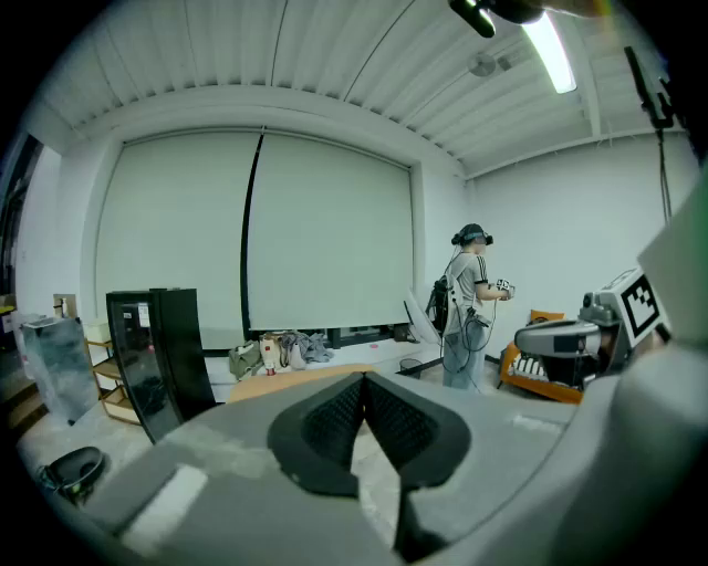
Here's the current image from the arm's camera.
Query: Report the depth value at point x=277, y=248. I need it in centimeters. Answer in JSON.
Result: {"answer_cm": 134}
Query: Find the real distance, not the image one, between point x=450, y=244 and point x=225, y=284. I need it in centimeters. Answer in JSON.
Result: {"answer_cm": 241}
Query: Guess how far point x=232, y=152 is from the lens. I need it in centimeters. Answer in JSON.
Result: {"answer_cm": 105}
Query: I want to know how far point x=252, y=283 is from the camera. I need it in centimeters. Answer in JSON.
Result: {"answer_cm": 129}
Query: Is point x=450, y=244 at a shallower depth than point x=241, y=159? Answer in JSON.
Result: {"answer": false}
Query: What's the distance from my viewpoint to point x=225, y=284 in centimeters? Answer in JSON.
Result: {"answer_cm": 115}
